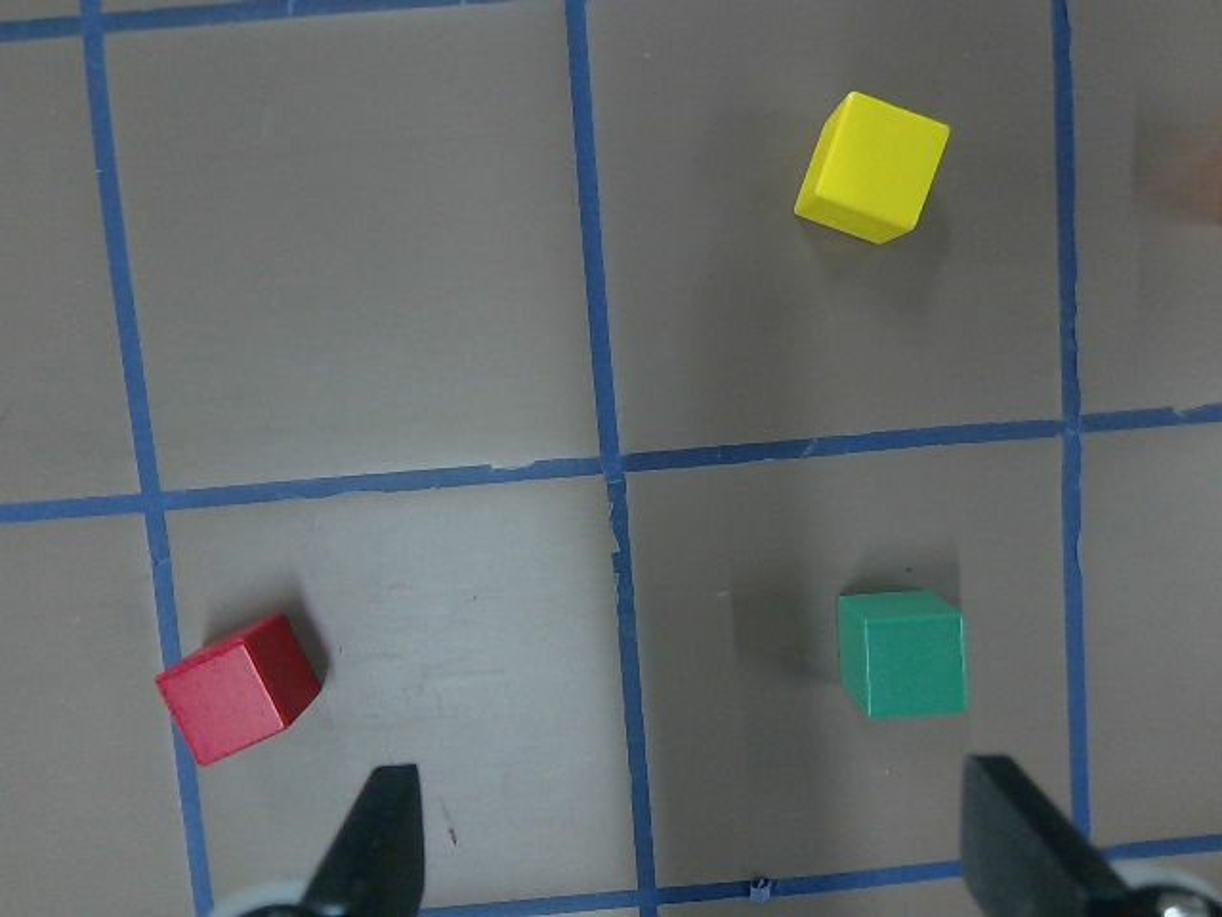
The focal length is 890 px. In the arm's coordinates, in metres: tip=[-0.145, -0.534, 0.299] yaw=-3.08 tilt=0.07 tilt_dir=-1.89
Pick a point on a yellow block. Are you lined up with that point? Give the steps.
Yellow block: pixel (875, 161)
Where the gripper would land: (630, 542)
Error right in the image ~ 0.112 m
Error up in the image ~ 0.179 m
Image right, in the arm's axes = (cos(yaw), sin(yaw)) = (cos(-3.08), sin(-3.08)) = (-0.998, -0.062)
Image up, in the arm's axes = (-sin(yaw), cos(yaw)) = (0.062, -0.998)
Move = error right * image right + error up * image up = 0.112 * (-0.998, -0.062) + 0.179 * (0.062, -0.998) = (-0.101, -0.186) m
Target = tip + move = (-0.145, -0.534) + (-0.101, -0.186) = (-0.246, -0.720) m
Length of the move = sqrt((-0.101)**2 + (-0.186)**2) = 0.212 m
Lined up (within 0.02 m)? 0.212 >= 0.02, so no
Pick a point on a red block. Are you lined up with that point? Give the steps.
Red block: pixel (235, 692)
Where the gripper would land: (630, 542)
Error right in the image ~ -0.190 m
Error up in the image ~ -0.060 m
Image right, in the arm's axes = (cos(yaw), sin(yaw)) = (cos(-3.08), sin(-3.08)) = (-0.998, -0.062)
Image up, in the arm's axes = (-sin(yaw), cos(yaw)) = (0.062, -0.998)
Move = error right * image right + error up * image up = -0.190 * (-0.998, -0.062) + (-0.060) * (0.062, -0.998) = (0.186, 0.072) m
Target = tip + move = (-0.145, -0.534) + (0.186, 0.072) = (0.041, -0.462) m
Length of the move = sqrt(0.186**2 + 0.072**2) = 0.199 m
Lined up (within 0.02 m)? 0.199 >= 0.02, so no
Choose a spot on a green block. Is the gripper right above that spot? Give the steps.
Green block: pixel (902, 639)
Where the gripper would land: (630, 542)
Error right in the image ~ 0.127 m
Error up in the image ~ -0.042 m
Image right, in the arm's axes = (cos(yaw), sin(yaw)) = (cos(-3.08), sin(-3.08)) = (-0.998, -0.062)
Image up, in the arm's axes = (-sin(yaw), cos(yaw)) = (0.062, -0.998)
Move = error right * image right + error up * image up = 0.127 * (-0.998, -0.062) + (-0.042) * (0.062, -0.998) = (-0.129, 0.034) m
Target = tip + move = (-0.145, -0.534) + (-0.129, 0.034) = (-0.274, -0.500) m
Length of the move = sqrt((-0.129)**2 + 0.034**2) = 0.133 m
Lined up (within 0.02 m)? 0.133 >= 0.02, so no
